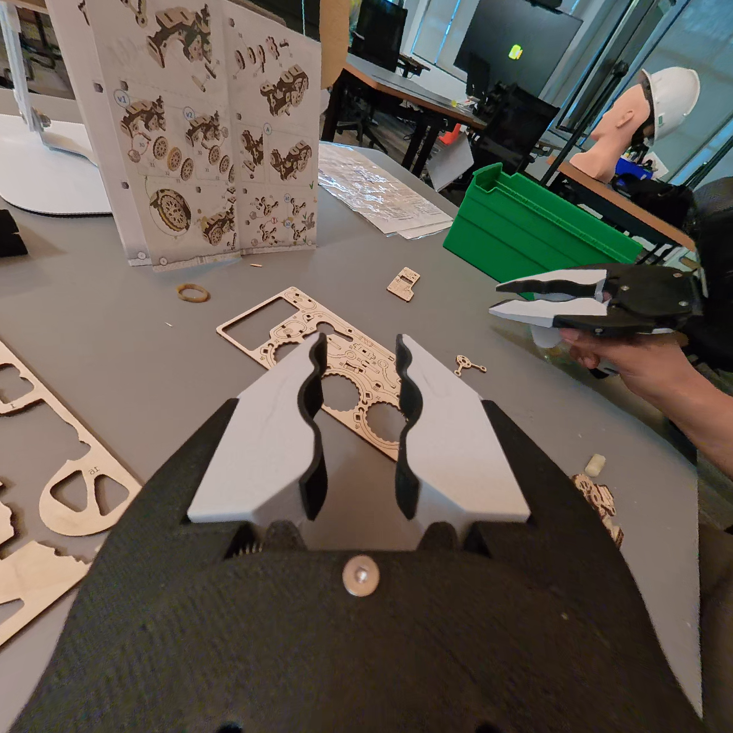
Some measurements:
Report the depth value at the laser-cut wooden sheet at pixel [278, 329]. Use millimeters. 242 millimetres
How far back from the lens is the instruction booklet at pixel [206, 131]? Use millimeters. 218 millimetres
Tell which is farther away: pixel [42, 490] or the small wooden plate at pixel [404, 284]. the small wooden plate at pixel [404, 284]
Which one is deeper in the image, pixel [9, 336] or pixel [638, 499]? pixel [638, 499]
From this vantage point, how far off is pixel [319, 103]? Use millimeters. 273 millimetres
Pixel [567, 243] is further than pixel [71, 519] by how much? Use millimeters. 260 millimetres
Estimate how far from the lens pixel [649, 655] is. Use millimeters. 45 millimetres
